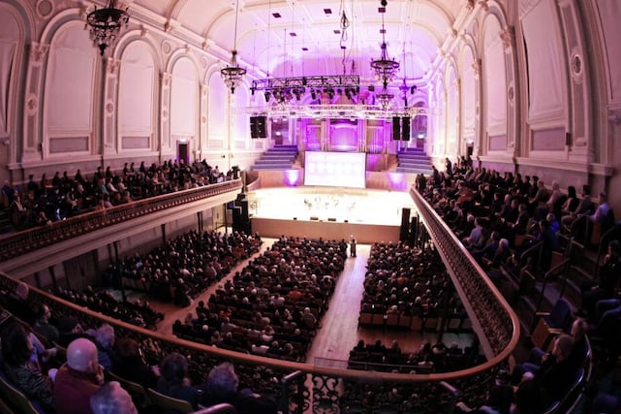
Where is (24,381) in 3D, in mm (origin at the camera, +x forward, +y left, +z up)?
(2739, 1976, -1206)

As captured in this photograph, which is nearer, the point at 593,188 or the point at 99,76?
the point at 593,188

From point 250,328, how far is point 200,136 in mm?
14241

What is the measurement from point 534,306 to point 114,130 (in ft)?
48.3

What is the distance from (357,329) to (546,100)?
22.7 ft

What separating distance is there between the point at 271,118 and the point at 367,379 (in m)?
26.1

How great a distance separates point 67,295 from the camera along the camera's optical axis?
31.7 feet

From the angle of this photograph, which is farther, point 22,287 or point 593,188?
point 593,188

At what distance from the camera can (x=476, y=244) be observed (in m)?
8.13

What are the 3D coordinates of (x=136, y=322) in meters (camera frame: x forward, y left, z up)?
(8.24, 3.59, -2.38)

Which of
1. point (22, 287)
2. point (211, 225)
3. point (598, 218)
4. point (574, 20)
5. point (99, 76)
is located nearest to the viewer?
point (22, 287)

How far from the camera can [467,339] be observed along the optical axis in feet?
32.7

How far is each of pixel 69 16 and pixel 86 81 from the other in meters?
2.07

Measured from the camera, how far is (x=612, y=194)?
7.32m

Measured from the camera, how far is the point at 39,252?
8.99 meters

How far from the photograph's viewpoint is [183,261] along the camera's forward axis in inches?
555

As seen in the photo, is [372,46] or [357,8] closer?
[357,8]

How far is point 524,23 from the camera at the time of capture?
388 inches

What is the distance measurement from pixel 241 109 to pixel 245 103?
11.4 feet

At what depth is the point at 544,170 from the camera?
9580 millimetres

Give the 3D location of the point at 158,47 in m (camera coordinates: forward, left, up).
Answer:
(16.84, 6.27, 6.57)

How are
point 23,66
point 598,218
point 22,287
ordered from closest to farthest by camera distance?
1. point 22,287
2. point 598,218
3. point 23,66

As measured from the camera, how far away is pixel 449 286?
9936 mm
